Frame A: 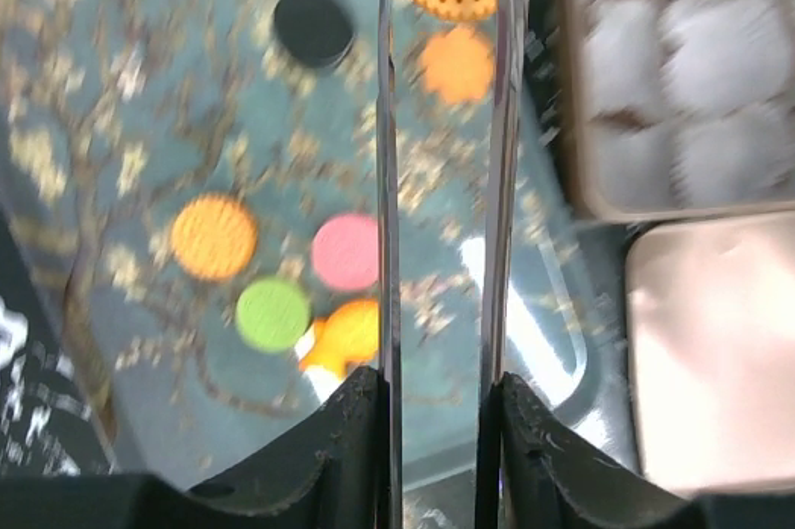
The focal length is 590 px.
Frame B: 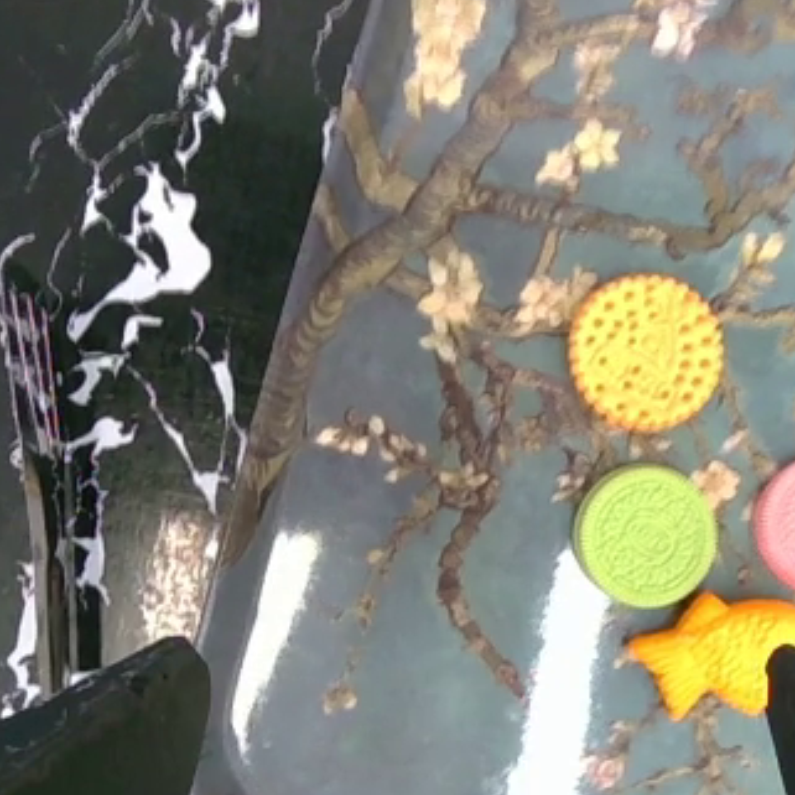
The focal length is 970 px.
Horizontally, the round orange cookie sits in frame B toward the right.
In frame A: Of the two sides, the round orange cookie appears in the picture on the left.
